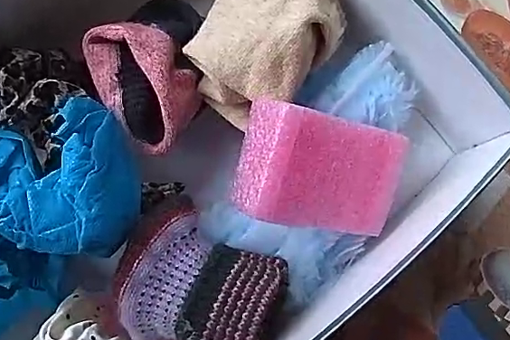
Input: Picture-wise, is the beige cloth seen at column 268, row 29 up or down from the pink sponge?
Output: Up.
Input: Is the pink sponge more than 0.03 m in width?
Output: Yes.
